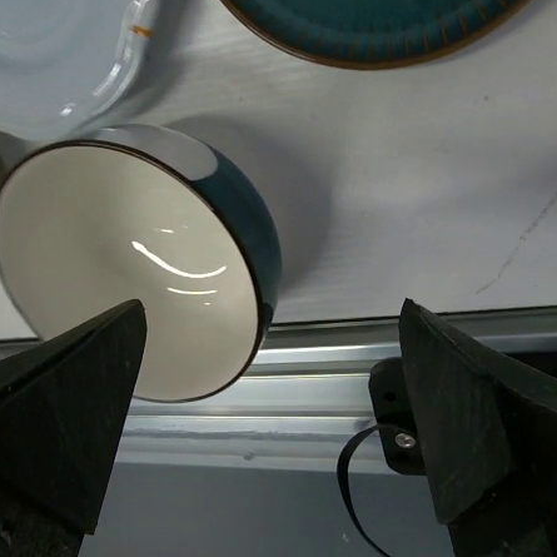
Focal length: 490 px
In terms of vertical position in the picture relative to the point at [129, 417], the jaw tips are further up.
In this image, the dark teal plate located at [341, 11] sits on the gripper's right.
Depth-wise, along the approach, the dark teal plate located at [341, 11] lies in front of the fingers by 97 mm.
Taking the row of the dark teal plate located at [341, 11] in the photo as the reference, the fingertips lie below it.
